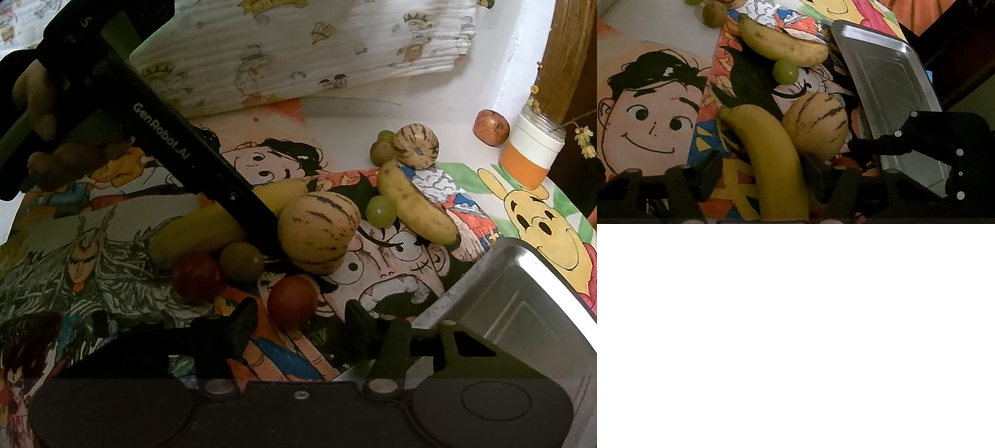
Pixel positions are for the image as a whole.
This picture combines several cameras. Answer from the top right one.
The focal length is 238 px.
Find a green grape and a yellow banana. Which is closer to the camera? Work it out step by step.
Green grape: pixel (785, 72), depth ≈ 21.6 cm
Yellow banana: pixel (773, 160), depth ≈ 14.5 cm
Depths: 14.5 < 21.6
Answer: yellow banana
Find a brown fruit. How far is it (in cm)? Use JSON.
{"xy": [714, 14], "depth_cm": 22.1}
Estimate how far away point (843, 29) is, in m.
0.311
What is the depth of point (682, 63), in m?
0.197
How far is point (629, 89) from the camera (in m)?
0.164
